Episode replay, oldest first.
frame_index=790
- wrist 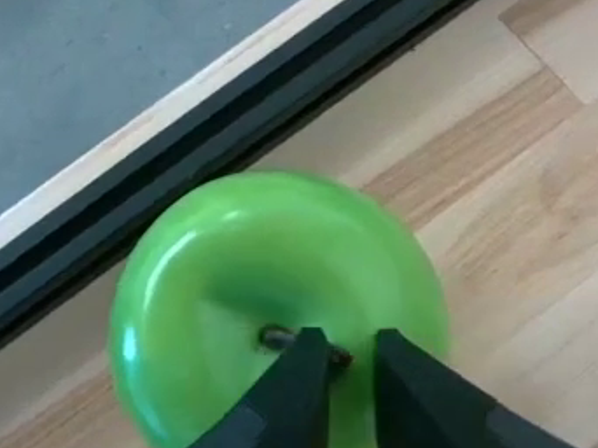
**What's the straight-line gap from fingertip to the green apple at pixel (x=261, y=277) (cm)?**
2.3 cm

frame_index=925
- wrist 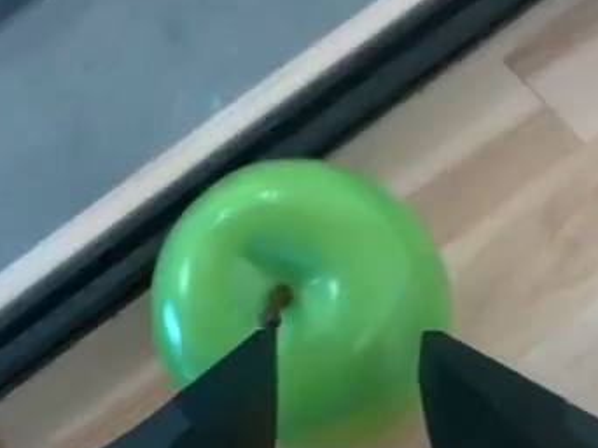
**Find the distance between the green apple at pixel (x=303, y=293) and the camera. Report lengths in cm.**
13.7 cm

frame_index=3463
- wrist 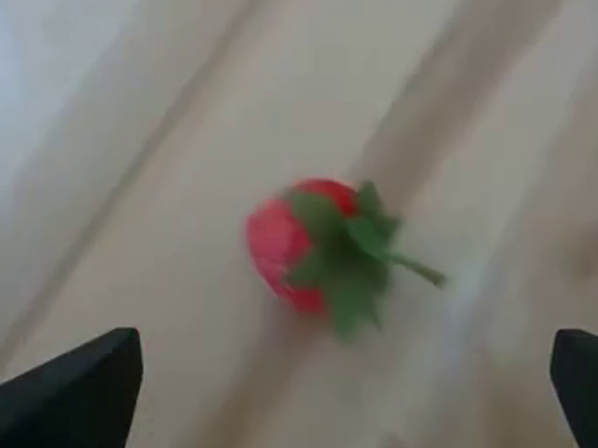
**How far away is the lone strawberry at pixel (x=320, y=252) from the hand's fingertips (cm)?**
3.3 cm

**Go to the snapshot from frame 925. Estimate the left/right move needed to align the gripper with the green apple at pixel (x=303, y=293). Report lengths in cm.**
0.9 cm to the left

